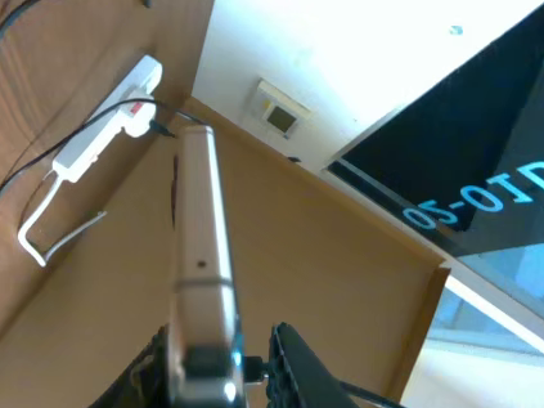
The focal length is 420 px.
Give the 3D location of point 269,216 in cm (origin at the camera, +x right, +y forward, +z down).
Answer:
(-0.8, 102.4, 3.1)

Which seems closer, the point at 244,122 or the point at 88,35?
the point at 88,35

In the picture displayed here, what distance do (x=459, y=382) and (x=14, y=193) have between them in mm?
1934

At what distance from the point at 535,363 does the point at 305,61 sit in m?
1.156

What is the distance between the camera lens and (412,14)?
0.572m

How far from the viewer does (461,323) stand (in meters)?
1.574

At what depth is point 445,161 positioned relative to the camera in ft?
2.697

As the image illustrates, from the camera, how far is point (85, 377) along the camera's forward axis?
2.613 feet

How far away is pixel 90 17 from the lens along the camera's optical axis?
1.266 feet

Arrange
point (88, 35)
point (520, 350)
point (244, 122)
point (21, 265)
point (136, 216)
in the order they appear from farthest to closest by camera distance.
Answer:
point (520, 350) > point (244, 122) > point (136, 216) > point (21, 265) > point (88, 35)

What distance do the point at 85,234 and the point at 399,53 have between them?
27.92 inches

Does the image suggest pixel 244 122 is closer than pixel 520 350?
Yes

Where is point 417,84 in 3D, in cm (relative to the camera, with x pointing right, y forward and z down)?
(22.8, 67.4, -18.9)

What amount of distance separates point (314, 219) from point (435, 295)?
345mm

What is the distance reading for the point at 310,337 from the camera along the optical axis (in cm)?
94.6

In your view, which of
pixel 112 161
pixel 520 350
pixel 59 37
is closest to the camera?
pixel 59 37

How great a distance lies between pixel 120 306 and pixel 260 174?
0.456 meters

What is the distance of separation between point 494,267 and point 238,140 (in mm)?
713

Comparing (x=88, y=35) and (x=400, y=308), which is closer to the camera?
(x=88, y=35)

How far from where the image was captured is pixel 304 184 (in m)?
1.083

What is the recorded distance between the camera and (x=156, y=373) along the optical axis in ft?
0.224

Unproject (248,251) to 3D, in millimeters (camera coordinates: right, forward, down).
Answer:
(-56, 976, 110)

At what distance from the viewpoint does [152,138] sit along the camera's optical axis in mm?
958
